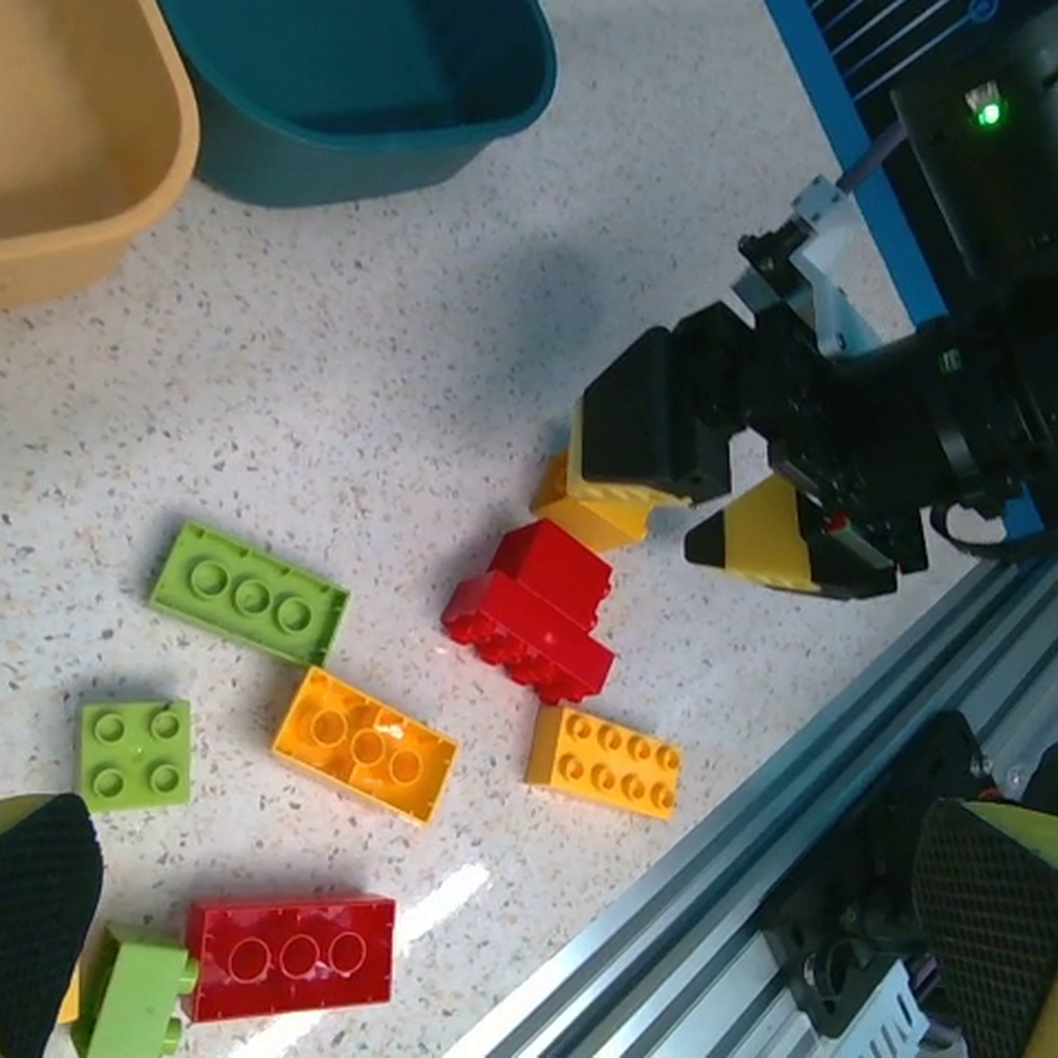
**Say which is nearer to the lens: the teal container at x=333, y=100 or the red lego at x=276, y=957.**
red lego

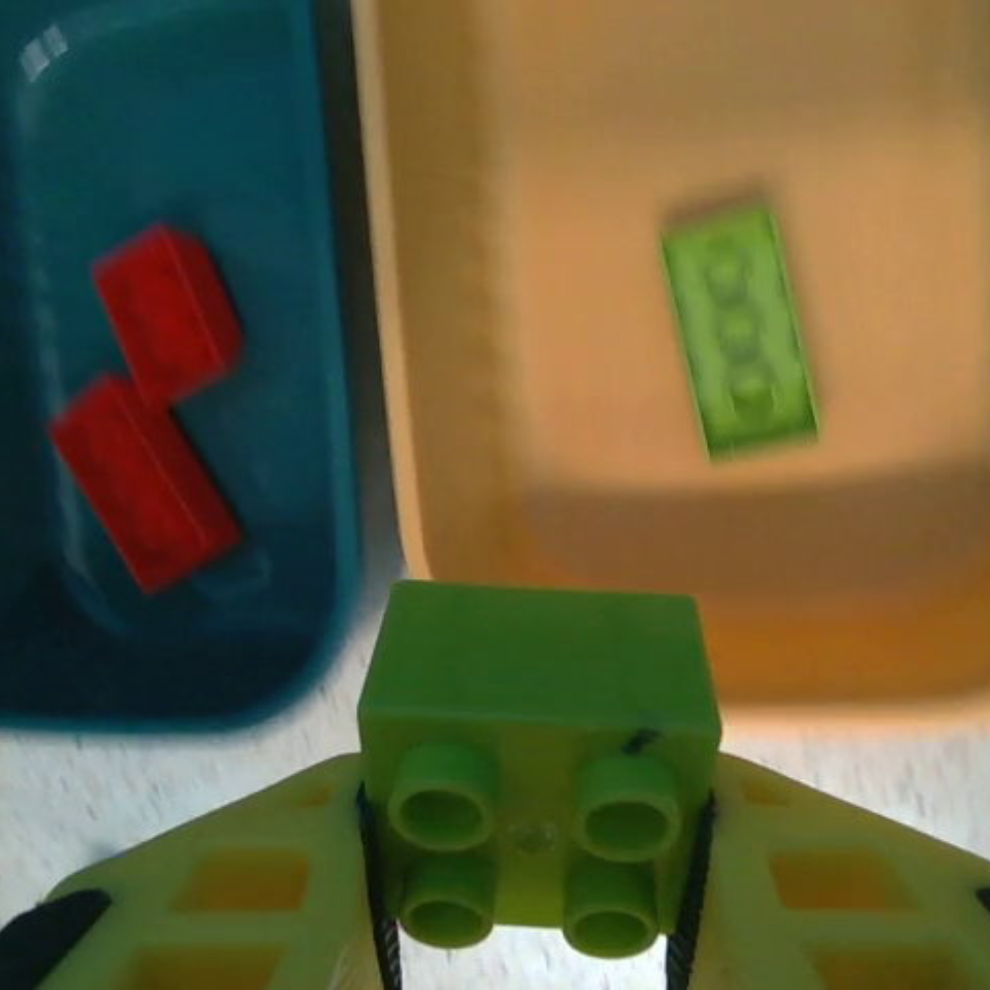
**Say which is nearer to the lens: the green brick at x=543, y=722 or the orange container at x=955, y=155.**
green brick

